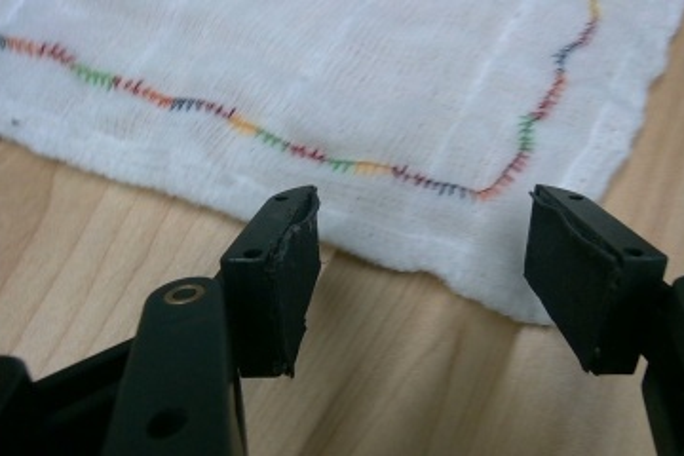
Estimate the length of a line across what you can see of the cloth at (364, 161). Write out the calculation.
Real span: about 16.8 cm
Edges: (63, 161), (622, 161)
Apparent span = 622 - 63 = 559 px
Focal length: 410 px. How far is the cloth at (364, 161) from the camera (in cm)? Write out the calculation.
Distance from the camera = focal length * real span / apparent span = 410 * 16.8 / 559 = 12.3 cm
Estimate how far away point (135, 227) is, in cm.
11.2
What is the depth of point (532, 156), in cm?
12.8
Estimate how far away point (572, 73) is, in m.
0.142
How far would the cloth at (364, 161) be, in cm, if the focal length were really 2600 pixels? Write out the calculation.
Distance from the camera = focal length * real span / apparent span = 2600 * 16.8 / 559 = 78.1 cm
